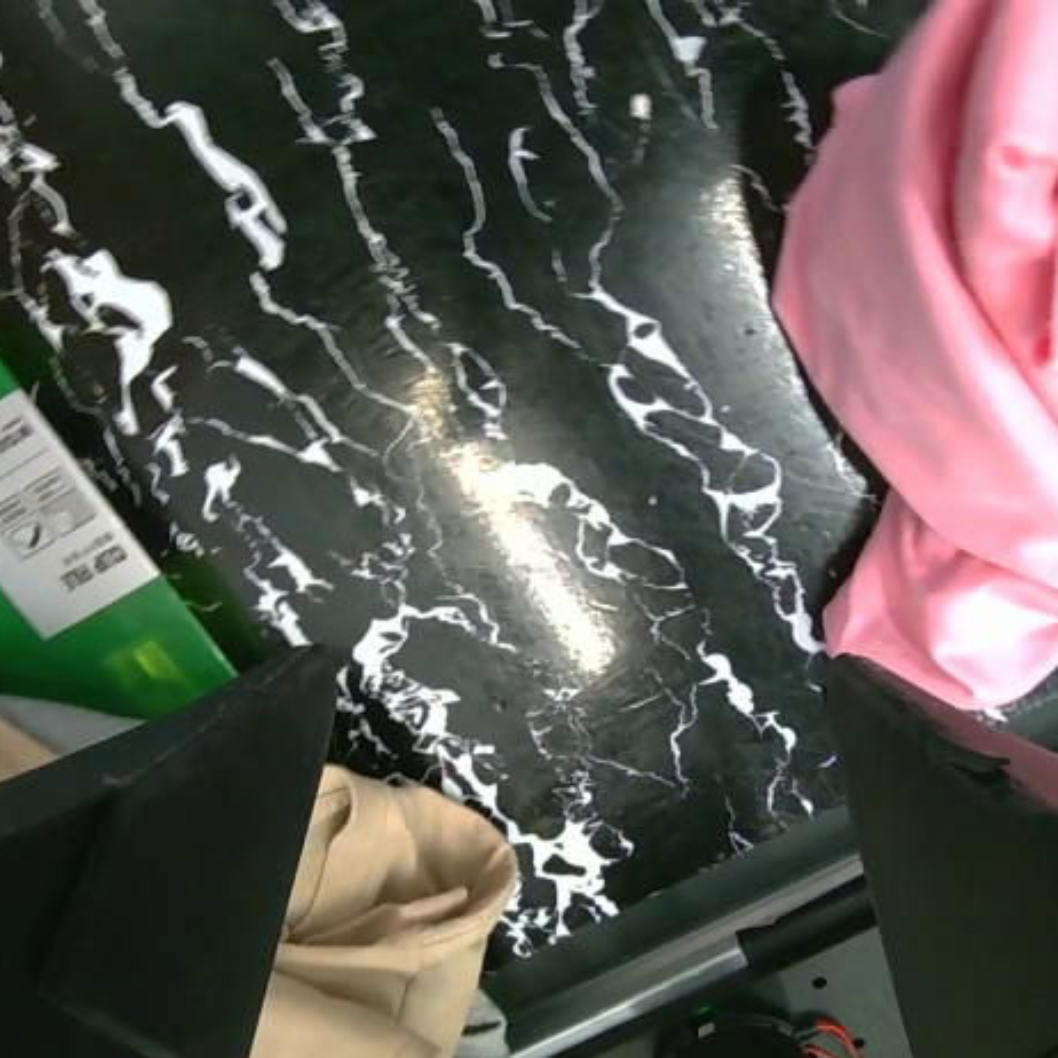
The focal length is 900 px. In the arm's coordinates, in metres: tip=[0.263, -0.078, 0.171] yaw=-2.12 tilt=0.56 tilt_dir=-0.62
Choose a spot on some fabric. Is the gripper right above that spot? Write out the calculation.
Fabric: at (401, 882)
Spot straight below the gripper: (565, 470)
Error right in the image ≈ -0.059 m
Error up in the image ≈ -0.144 m
Image right, in the arm's axes = (cos(yaw), sin(yaw)) = (cos(-2.12), sin(-2.12)) = (-0.522, -0.853)
Image up, in the arm's axes = (-sin(yaw), cos(yaw)) = (0.853, -0.522)
Move = error right × image right + error up × image up = -0.059 × (-0.522, -0.853) + (-0.144) × (0.853, -0.522) = (-0.092, 0.125) m
Target = tip + move = (0.263, -0.078) + (-0.092, 0.125) = (0.171, 0.047) m
Distance to move = √((-0.092)² + 0.125²) = 0.155 m
Lined up (within 0.02 m)? 0.155 ≥ 0.02, so no
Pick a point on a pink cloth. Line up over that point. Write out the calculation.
Pink cloth: at (1049, 275)
Spot straight below the gripper: (565, 470)
Error right in the image ≈ 0.103 m
Error up in the image ≈ 0.064 m
Image right, in the arm's axes = (cos(yaw), sin(yaw)) = (cos(-2.12), sin(-2.12)) = (-0.522, -0.853)
Image up, in the arm's axes = (-sin(yaw), cos(yaw)) = (0.853, -0.522)
Move = error right × image right + error up × image up = 0.103 × (-0.522, -0.853) + 0.064 × (0.853, -0.522) = (0.001, -0.121) m
Target = tip + move = (0.263, -0.078) + (0.001, -0.121) = (0.264, -0.199) m
Distance to move = √(0.001² + (-0.121)²) = 0.121 m
Lined up already (within 0.02 m)? 0.121 ≥ 0.02, so no
